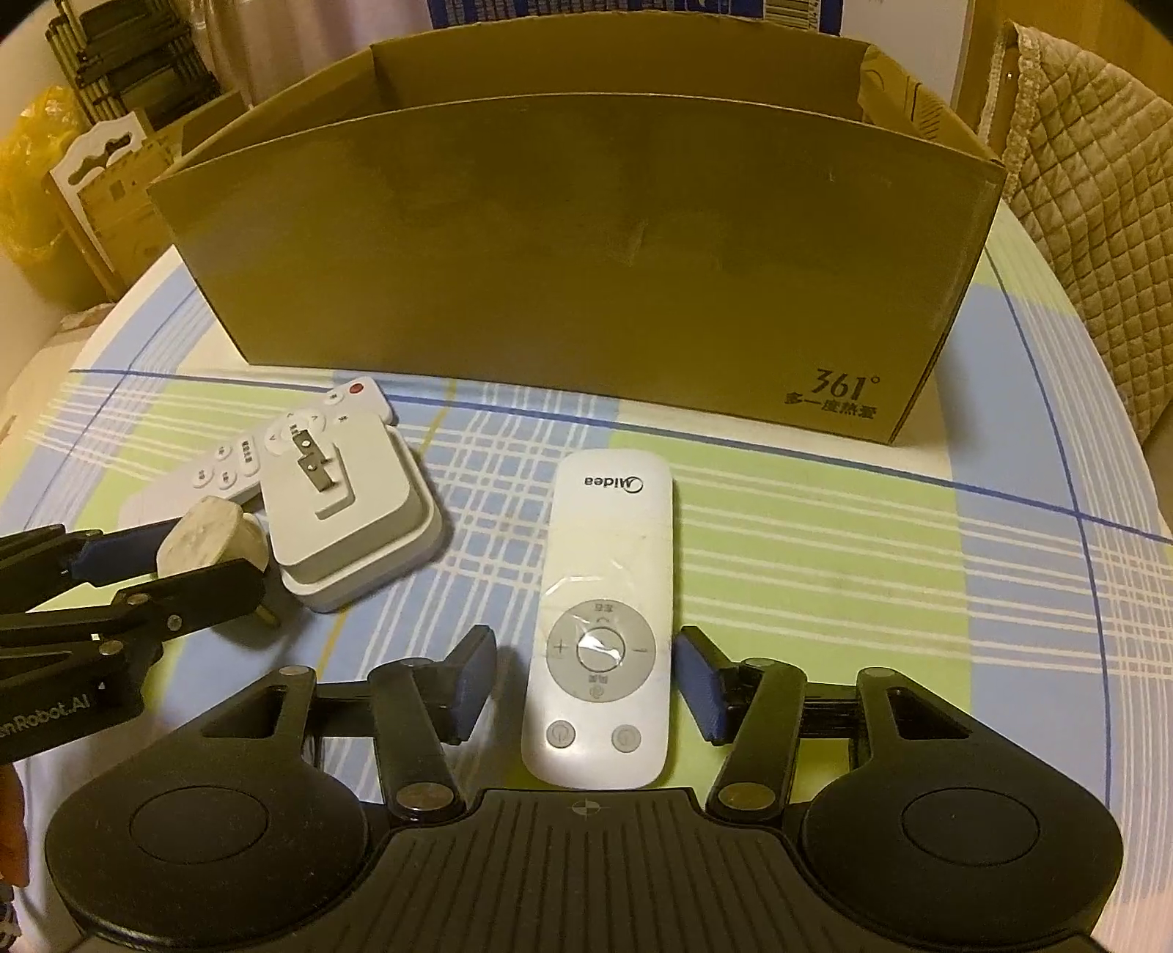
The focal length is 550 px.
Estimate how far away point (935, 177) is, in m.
0.107
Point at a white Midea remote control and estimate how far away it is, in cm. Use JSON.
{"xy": [600, 666], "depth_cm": 14.9}
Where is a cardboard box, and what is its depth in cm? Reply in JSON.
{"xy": [690, 210], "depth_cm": 14.2}
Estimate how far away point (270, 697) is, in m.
0.077
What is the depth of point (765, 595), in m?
0.177
